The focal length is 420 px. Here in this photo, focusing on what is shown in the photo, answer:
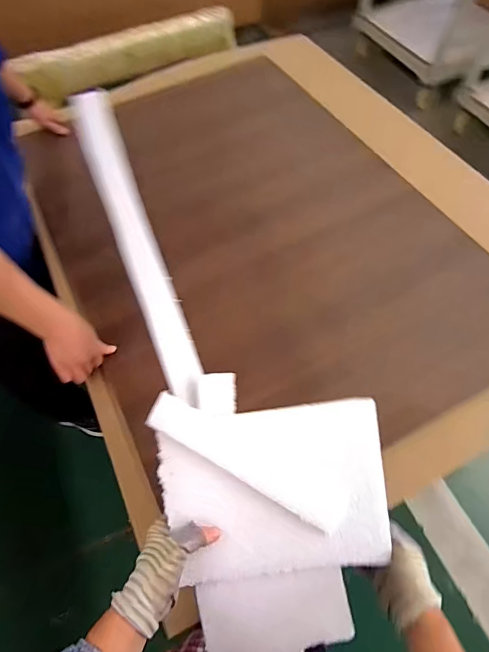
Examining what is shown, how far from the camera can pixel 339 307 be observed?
75.3cm

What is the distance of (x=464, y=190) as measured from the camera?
970 millimetres

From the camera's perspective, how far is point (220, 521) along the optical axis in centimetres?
48.1

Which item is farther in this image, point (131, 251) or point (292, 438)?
point (131, 251)

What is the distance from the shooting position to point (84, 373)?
0.727 m

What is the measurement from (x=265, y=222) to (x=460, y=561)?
1216mm

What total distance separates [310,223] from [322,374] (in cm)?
33.3

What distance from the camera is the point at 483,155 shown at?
2099 mm

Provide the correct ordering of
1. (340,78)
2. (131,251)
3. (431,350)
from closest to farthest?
(131,251) < (431,350) < (340,78)

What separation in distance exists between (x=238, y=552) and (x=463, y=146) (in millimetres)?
2348

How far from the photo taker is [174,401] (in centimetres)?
47.8

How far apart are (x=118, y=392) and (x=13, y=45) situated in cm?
178.9

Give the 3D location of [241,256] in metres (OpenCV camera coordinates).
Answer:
(-0.007, -0.138, 0.825)

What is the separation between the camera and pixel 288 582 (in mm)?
489

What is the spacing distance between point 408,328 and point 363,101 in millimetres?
764

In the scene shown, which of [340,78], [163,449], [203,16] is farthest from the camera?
[203,16]

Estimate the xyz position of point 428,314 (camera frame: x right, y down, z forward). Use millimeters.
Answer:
(314, -20, 711)

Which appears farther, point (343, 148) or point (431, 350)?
point (343, 148)

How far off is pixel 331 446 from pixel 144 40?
1553 millimetres

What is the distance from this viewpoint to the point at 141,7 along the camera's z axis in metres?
2.101

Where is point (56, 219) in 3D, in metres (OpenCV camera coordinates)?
(-0.427, -0.242, 0.950)

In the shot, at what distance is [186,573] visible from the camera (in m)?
0.474

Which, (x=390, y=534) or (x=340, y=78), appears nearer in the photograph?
(x=390, y=534)
